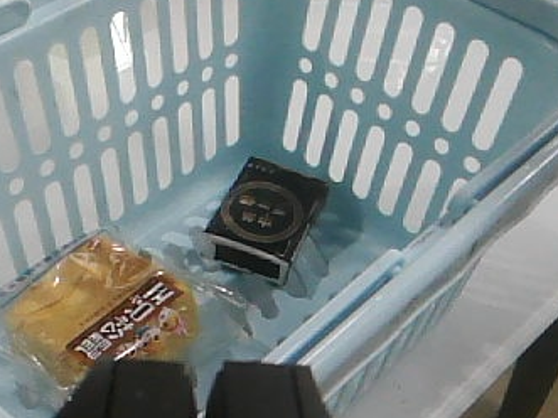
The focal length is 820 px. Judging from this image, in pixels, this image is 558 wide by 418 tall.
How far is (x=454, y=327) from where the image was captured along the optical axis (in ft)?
1.568

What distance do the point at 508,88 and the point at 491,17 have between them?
5.7cm

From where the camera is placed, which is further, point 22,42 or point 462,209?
point 22,42

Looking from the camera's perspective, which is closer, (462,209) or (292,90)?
(462,209)

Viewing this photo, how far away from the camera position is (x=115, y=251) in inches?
17.16

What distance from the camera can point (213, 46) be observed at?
0.468 m

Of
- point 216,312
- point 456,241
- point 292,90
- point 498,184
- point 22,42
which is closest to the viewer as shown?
point 456,241

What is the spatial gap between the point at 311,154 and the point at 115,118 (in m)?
0.137

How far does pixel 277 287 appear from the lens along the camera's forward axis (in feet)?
1.584

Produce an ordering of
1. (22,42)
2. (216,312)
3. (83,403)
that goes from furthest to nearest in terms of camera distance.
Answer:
1. (216,312)
2. (22,42)
3. (83,403)

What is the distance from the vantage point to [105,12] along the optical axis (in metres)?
0.394

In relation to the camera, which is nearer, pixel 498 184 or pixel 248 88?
pixel 498 184

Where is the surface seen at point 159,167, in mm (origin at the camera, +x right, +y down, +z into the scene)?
(-71, -25, 486)

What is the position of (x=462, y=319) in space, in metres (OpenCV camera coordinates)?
(0.104, 0.063, 0.482)

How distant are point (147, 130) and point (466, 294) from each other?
20.8 cm

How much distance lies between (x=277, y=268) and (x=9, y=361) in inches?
6.11

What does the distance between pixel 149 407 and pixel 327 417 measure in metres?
0.022

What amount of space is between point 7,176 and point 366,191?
0.698 ft

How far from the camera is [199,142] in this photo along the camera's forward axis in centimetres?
50.3

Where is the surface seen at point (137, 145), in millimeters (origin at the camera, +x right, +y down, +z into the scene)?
(-80, -36, 461)

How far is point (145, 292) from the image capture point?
41.1cm

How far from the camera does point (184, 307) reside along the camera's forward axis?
410 millimetres

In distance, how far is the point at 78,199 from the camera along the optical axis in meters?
0.446
